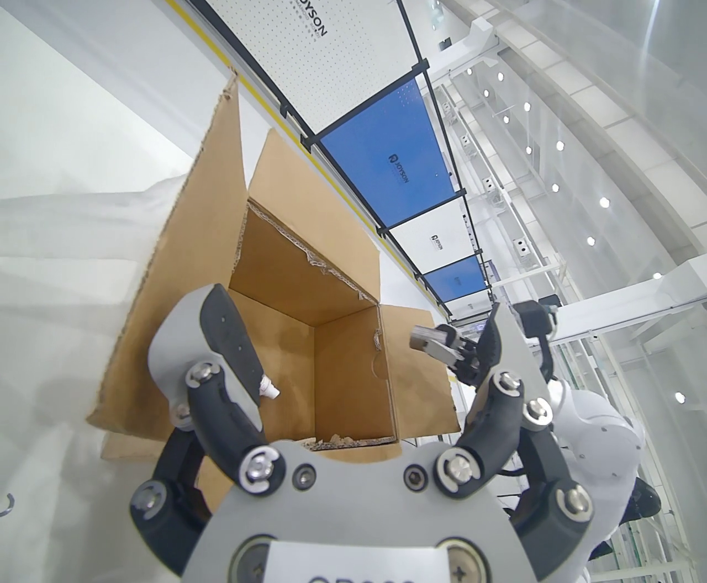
Where along the depth axis is point (247, 241), counting from the camera? I need it in centimetres. Answer in a sentence.
The depth is 31.4 cm.

Between point (443, 39) and point (220, 359), which is further from where the shot was taken? Answer in a sentence.
Point (443, 39) is further away.

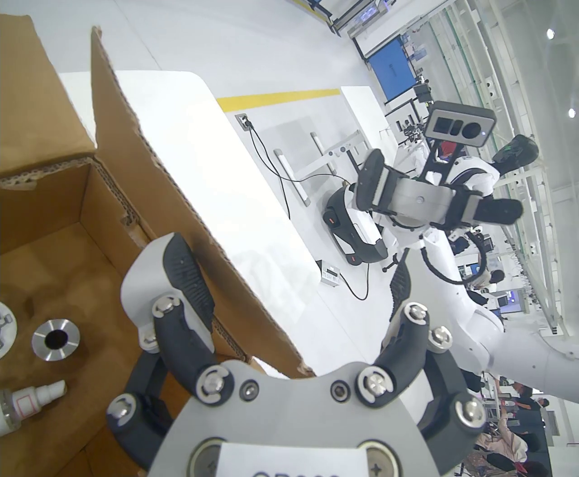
Where along the depth axis is point (499, 106), counting from the camera? I need it in centimetres. Answer in a sentence.
The depth is 465.8 cm.

Between point (87, 362) and point (472, 47), which is further from where the shot was taken? Answer in a sentence.
Point (472, 47) is further away.

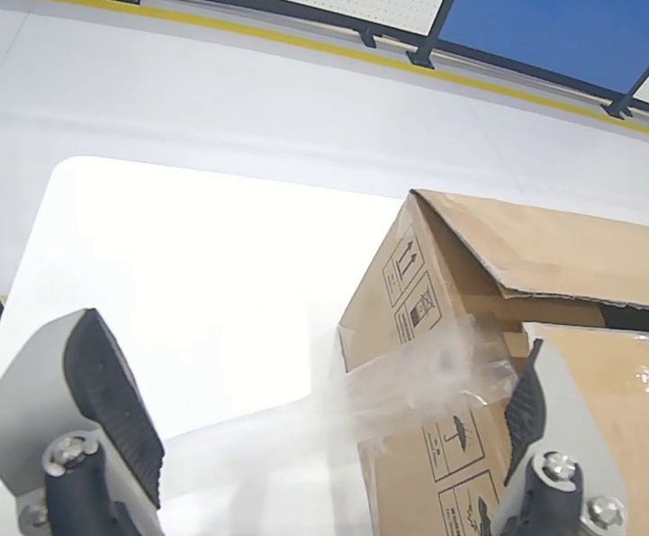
Where along the depth axis is point (193, 476), counting from the camera? I need it in centimetres. Answer in a sentence.
The depth is 28.5 cm.

Between point (544, 93) and point (478, 153), which is further from where the shot was taken? Answer in a sentence.
Point (544, 93) is further away.

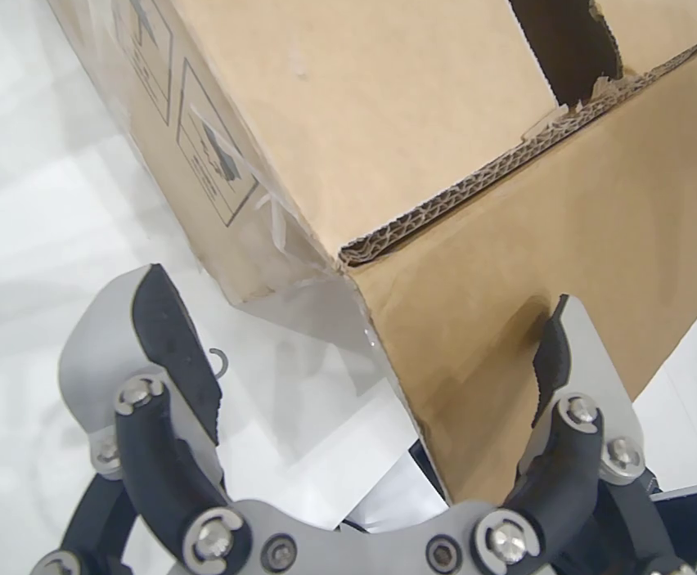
Where along the depth axis is point (227, 388), counting from the camera? I need it in centimetres. Answer in a sentence.
The depth is 23.2 cm.

Between point (96, 514) and point (291, 351), which is further from where the shot was taken? Answer in a sentence.
Point (291, 351) is further away.

